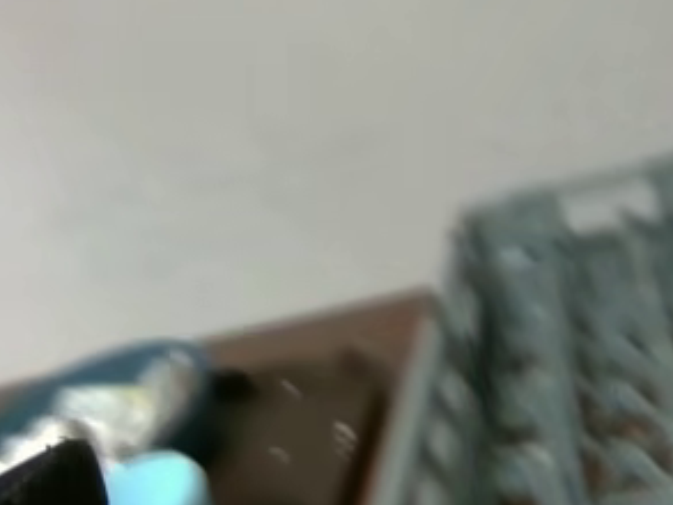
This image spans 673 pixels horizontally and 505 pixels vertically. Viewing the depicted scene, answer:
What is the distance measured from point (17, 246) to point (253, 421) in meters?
0.310

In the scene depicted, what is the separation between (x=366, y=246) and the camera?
0.645 metres

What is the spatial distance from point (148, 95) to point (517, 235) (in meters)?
0.326

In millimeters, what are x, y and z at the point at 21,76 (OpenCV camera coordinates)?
(-253, -145, 653)

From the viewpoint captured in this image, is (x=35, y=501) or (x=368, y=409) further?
(x=368, y=409)

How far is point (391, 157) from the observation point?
60.8cm

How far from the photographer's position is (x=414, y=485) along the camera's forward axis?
0.286 meters

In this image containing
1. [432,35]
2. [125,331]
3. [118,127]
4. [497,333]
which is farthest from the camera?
[125,331]

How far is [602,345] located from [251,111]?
0.338 metres

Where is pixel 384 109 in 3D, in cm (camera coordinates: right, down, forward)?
(4.0, -11.4, 59.3)

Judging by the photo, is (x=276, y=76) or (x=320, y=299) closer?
(x=276, y=76)

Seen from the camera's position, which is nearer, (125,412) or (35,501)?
(35,501)

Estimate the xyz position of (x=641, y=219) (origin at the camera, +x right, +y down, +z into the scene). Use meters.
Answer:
(0.207, -0.022, 0.481)

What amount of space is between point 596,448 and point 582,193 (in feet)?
0.599

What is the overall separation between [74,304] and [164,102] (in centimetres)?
22.1

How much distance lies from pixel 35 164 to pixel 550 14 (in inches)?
17.70

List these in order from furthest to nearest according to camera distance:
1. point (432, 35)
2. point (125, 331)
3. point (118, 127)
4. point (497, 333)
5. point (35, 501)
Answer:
1. point (125, 331)
2. point (118, 127)
3. point (432, 35)
4. point (497, 333)
5. point (35, 501)

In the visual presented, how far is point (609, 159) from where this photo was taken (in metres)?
0.567

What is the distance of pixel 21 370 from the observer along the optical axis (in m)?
0.781

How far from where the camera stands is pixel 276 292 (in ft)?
2.240

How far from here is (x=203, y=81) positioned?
2.030ft

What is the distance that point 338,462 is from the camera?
46.4cm

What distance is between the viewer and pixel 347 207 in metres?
0.634
